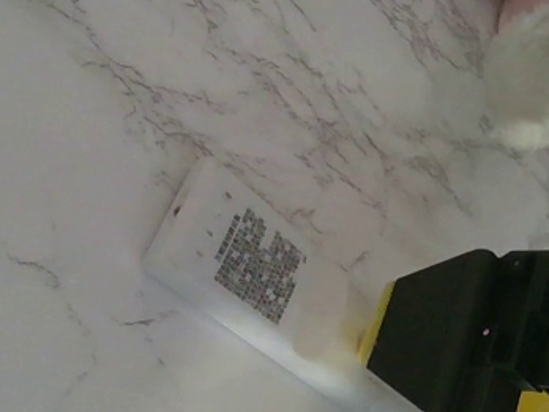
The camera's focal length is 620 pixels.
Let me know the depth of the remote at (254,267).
0.233 metres
